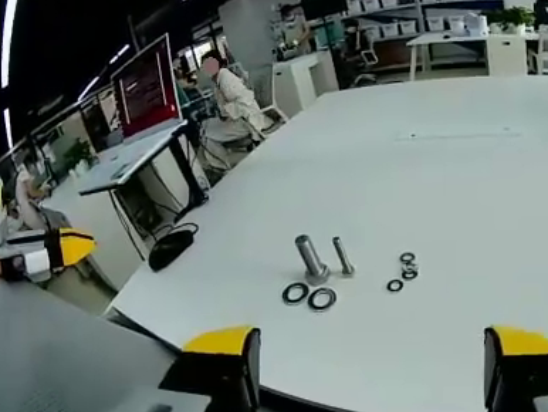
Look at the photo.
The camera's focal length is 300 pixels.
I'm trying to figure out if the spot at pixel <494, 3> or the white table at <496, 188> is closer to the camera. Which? white table at <496, 188>
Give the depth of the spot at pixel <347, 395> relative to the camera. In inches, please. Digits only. 9.3
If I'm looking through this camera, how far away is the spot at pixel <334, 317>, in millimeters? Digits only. 321
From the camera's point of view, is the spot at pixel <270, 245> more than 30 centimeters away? yes
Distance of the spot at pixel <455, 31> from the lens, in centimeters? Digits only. 227.4
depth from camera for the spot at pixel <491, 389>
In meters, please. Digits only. 0.066
